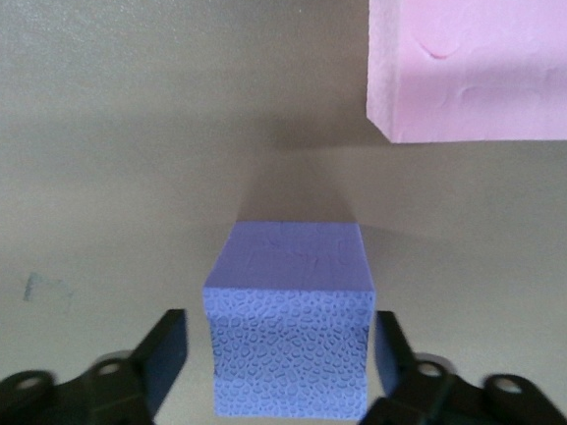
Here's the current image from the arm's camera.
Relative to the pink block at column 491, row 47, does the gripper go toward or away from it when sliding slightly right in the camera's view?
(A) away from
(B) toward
(B) toward
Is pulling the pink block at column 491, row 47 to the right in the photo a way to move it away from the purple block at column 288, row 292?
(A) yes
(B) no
(A) yes
